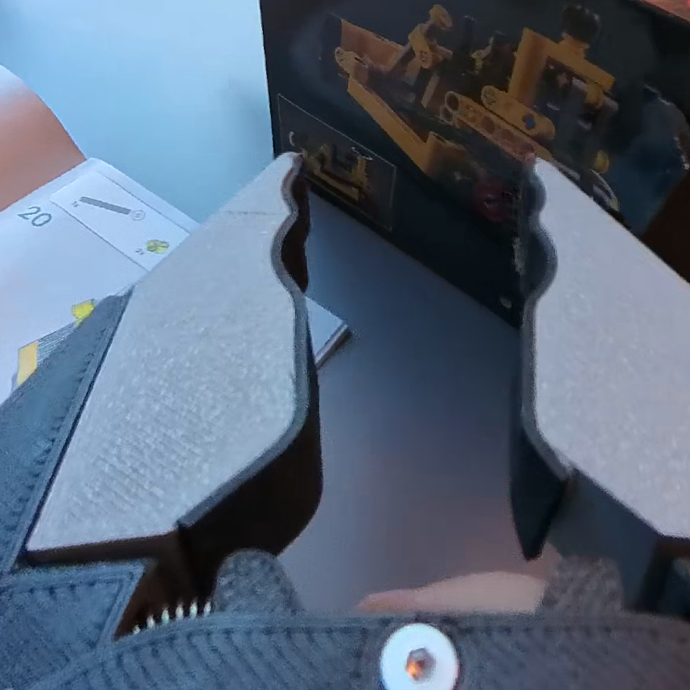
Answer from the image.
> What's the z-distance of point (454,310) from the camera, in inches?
8.5 inches
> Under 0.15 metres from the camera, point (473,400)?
no
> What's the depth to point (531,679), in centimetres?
5.3 centimetres
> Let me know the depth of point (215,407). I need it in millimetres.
81 millimetres
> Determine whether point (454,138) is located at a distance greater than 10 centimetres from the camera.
yes
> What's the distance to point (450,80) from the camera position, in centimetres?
15.7 centimetres
